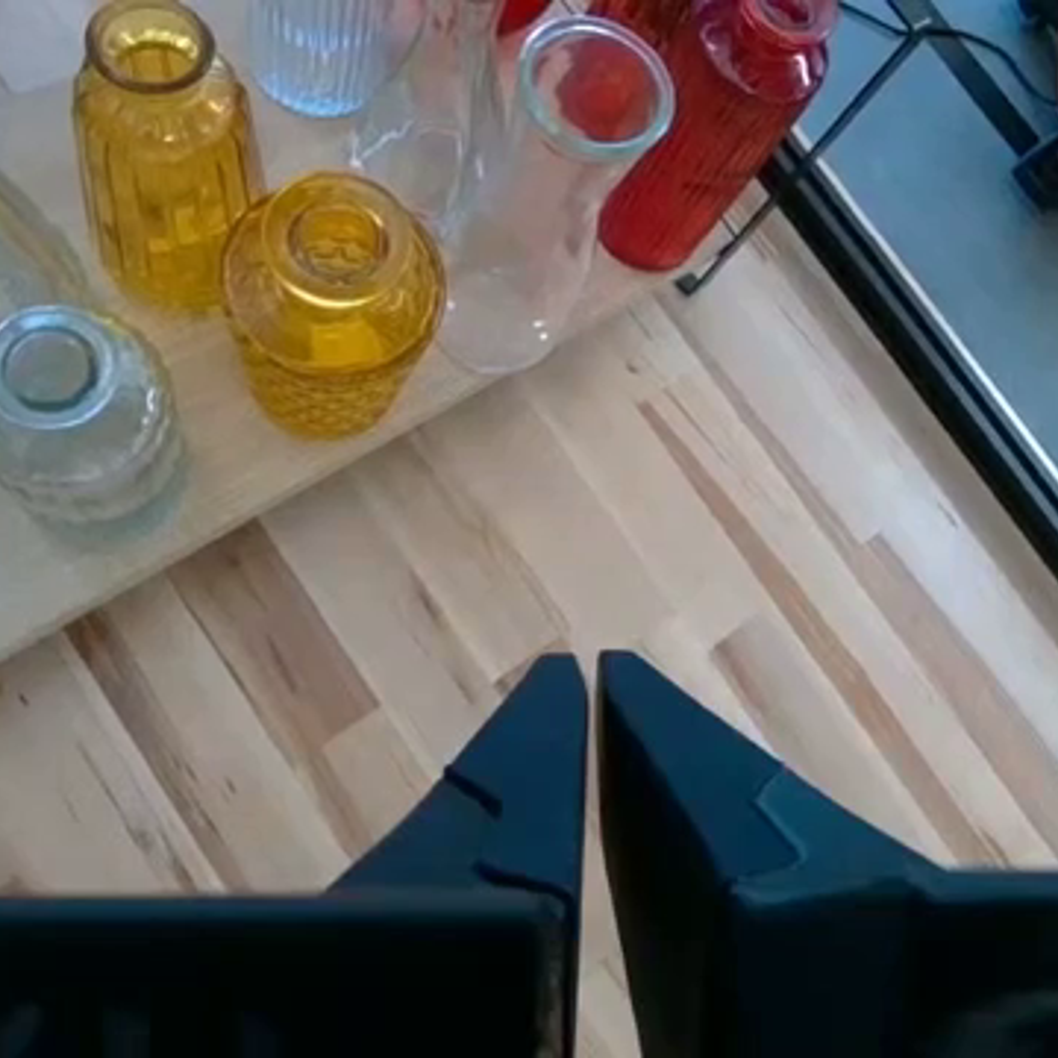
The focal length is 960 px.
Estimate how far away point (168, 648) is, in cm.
38.6
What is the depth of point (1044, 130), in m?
1.760
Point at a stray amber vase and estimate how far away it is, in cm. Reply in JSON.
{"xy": [163, 104], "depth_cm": 28.1}
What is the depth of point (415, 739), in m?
0.398
